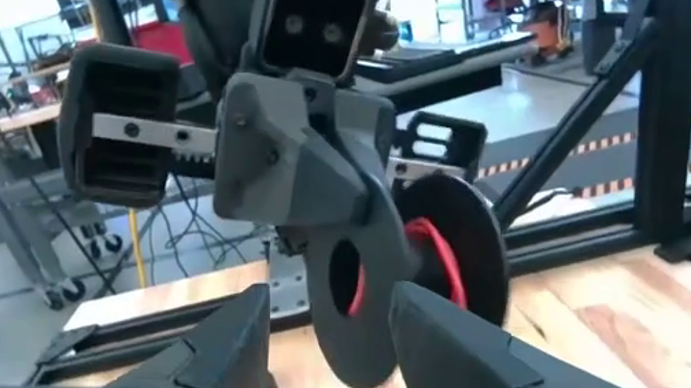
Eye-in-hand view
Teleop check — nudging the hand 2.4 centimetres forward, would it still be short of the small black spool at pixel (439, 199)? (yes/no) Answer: Yes.
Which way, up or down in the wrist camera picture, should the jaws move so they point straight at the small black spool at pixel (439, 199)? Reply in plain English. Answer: In the camera picture, the vertical way to aim at the small black spool at pixel (439, 199) is up.
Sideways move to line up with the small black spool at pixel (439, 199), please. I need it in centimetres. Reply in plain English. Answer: The side offset from the fingertips to the small black spool at pixel (439, 199) works out to 3.5 centimetres right.
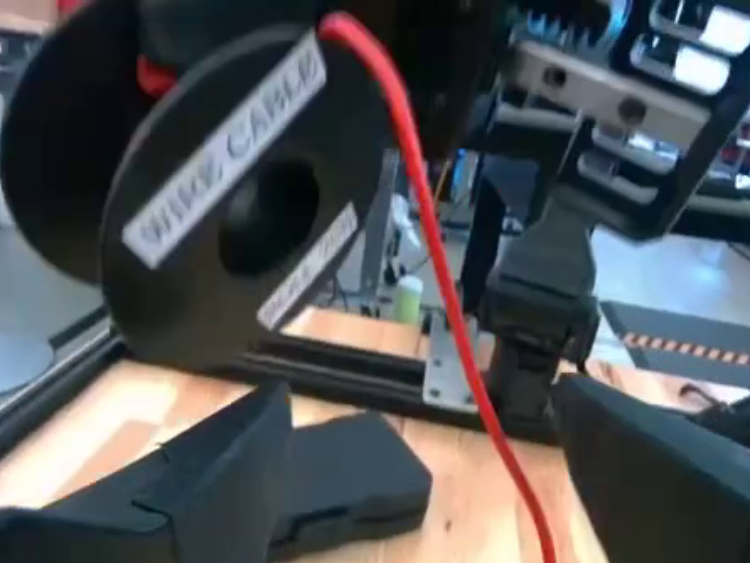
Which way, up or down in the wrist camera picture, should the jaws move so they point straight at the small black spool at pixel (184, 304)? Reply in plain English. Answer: In the camera picture, the vertical way to aim at the small black spool at pixel (184, 304) is up.
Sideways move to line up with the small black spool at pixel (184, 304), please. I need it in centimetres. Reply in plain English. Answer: The side offset from the fingertips to the small black spool at pixel (184, 304) works out to 4.3 centimetres left.
